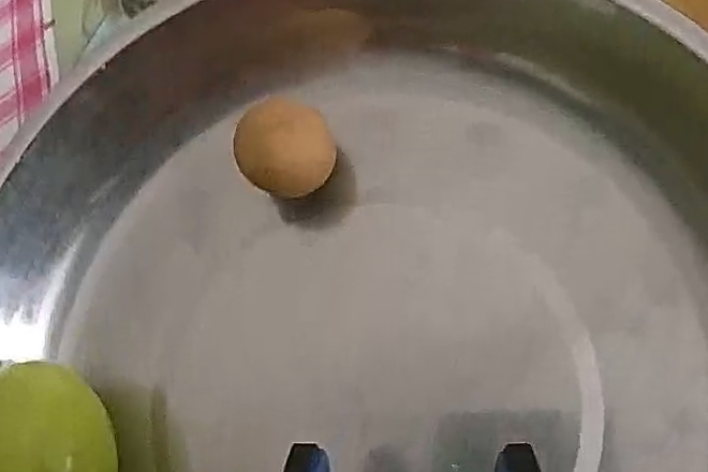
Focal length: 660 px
the metal bowl @ (572, 238) distance to camera ... 153 millimetres
the pale round fruit @ (286, 150) real width ... 26 millimetres
the pale round fruit @ (286, 150) z distance from camera ... 150 millimetres
depth of the green fruit @ (42, 446) ... 132 millimetres
